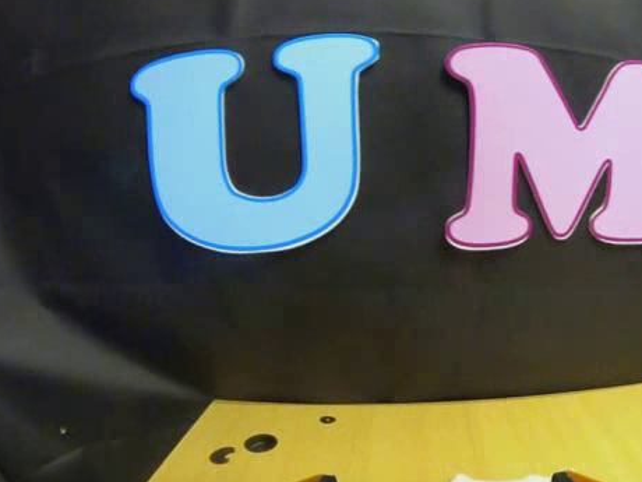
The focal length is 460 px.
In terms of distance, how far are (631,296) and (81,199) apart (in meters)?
0.861

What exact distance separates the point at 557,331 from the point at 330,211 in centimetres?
40.0

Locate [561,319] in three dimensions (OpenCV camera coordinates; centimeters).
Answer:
(35.7, 13.1, 58.7)

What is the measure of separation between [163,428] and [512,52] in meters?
0.878

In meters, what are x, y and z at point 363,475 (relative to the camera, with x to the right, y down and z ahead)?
(0.040, 0.348, 0.513)

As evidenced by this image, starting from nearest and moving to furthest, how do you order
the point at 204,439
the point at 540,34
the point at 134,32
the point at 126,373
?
1. the point at 540,34
2. the point at 134,32
3. the point at 204,439
4. the point at 126,373

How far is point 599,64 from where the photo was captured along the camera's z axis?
0.476m

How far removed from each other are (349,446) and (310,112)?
1.713ft

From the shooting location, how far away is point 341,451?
576mm

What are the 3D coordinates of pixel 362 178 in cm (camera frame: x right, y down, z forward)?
(5.0, -9.2, 56.7)

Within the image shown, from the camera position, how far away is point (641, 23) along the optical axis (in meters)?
0.449

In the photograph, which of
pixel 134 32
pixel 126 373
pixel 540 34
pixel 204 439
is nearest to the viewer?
pixel 540 34

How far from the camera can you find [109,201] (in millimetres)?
613

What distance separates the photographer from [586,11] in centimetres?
46.2

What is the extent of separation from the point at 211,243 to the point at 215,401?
0.350 meters

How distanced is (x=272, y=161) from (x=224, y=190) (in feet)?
0.259

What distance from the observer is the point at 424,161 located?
54.9cm

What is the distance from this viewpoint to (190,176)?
0.587 m

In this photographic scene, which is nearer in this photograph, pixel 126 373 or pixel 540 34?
pixel 540 34

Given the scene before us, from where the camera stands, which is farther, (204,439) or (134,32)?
(204,439)

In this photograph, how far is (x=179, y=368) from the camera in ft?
2.368

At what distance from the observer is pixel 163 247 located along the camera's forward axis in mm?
626

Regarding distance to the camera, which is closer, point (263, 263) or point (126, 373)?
point (263, 263)
